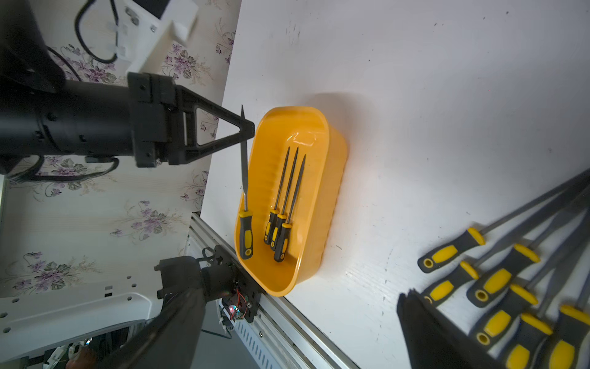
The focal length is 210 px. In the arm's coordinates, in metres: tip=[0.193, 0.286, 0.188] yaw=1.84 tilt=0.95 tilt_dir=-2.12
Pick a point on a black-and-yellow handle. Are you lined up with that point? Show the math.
Black-and-yellow handle: pixel (439, 256)
Spot straight below the gripper: (414, 255)
Error right in the image ≈ 0.026 m
Error up in the image ≈ 0.003 m
Image right, in the arm's axes = (cos(yaw), sin(yaw)) = (cos(1.84), sin(1.84)) = (-0.266, 0.964)
Image up, in the arm's axes = (-sin(yaw), cos(yaw)) = (-0.964, -0.266)
Move = error right * image right + error up * image up = 0.026 * (-0.266, 0.964) + 0.003 * (-0.964, -0.266) = (-0.010, 0.024) m
Goal = tip + move = (0.193, 0.286) + (-0.010, 0.024) = (0.183, 0.310) m
Distance to move = sqrt((-0.010)^2 + 0.024^2) = 0.026 m
Lined up (within 0.02 m)? 0.026 >= 0.02, so no
